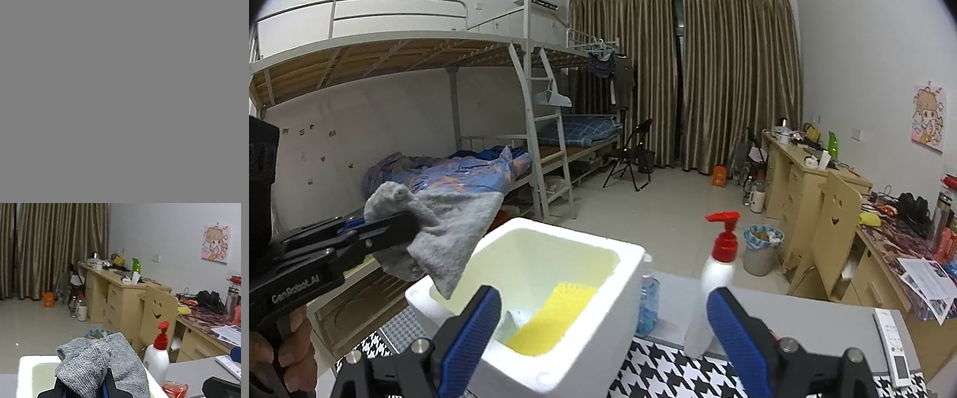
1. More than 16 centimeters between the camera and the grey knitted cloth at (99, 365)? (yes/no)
no
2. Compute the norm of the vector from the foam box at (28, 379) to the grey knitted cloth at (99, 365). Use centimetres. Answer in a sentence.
Measured in 3D, the distance from the foam box at (28, 379) to the grey knitted cloth at (99, 365) is 16 centimeters.
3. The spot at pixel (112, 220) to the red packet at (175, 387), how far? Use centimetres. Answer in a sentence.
Going straight from the spot at pixel (112, 220) to the red packet at (175, 387) covers 355 centimeters.
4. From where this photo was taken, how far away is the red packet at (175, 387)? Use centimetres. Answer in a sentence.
The distance from the camera to the red packet at (175, 387) is 46 centimeters.
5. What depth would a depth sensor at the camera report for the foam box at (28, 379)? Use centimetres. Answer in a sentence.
The distance between the lens and the foam box at (28, 379) is 21 centimeters.
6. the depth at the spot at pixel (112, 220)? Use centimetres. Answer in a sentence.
The picture puts the spot at pixel (112, 220) at a depth of 359 centimeters.
